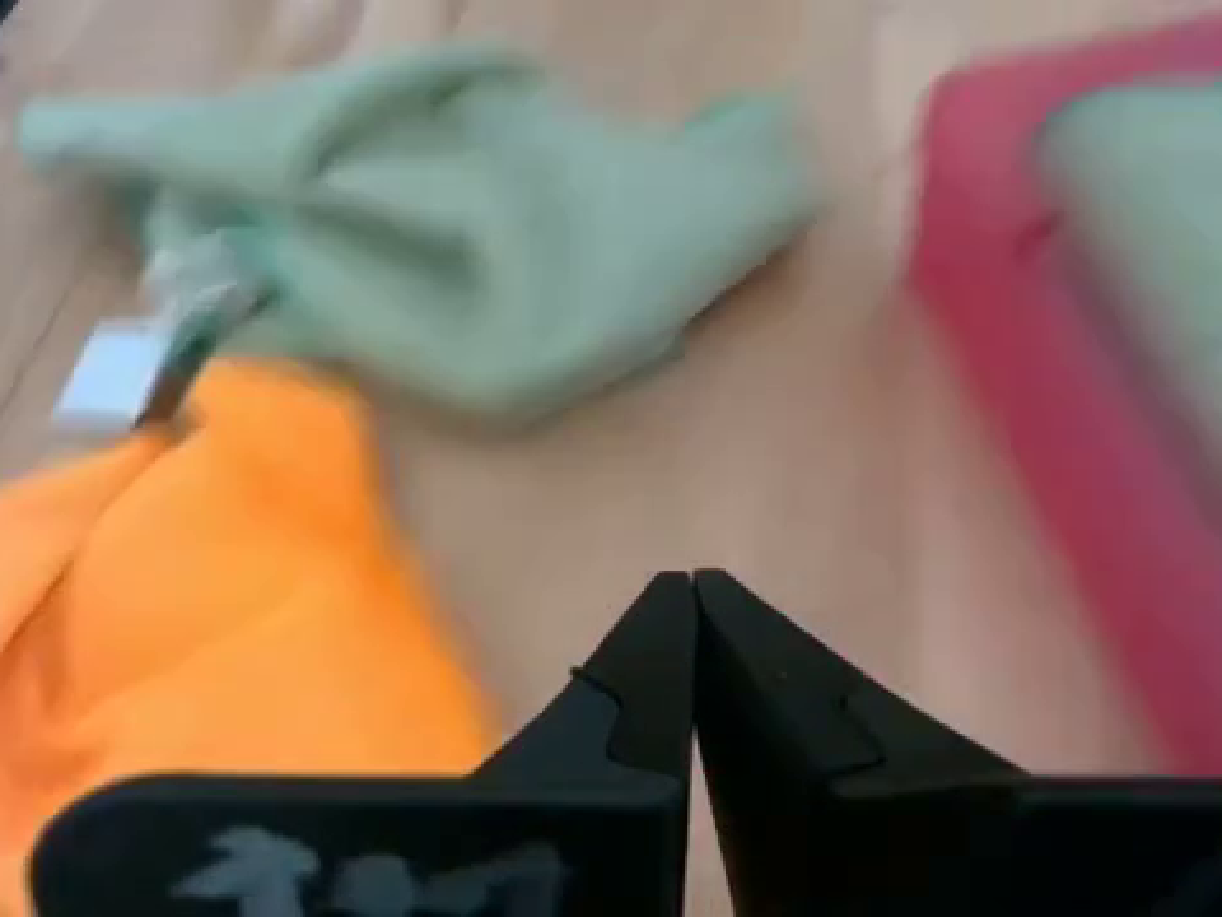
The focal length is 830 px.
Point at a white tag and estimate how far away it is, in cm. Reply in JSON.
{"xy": [103, 403], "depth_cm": 27.8}
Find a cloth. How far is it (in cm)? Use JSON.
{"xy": [487, 238], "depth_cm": 25.7}
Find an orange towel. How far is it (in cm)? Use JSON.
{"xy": [148, 612], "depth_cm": 20.4}
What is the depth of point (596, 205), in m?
0.265
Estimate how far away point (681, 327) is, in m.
0.267
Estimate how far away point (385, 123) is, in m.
0.288
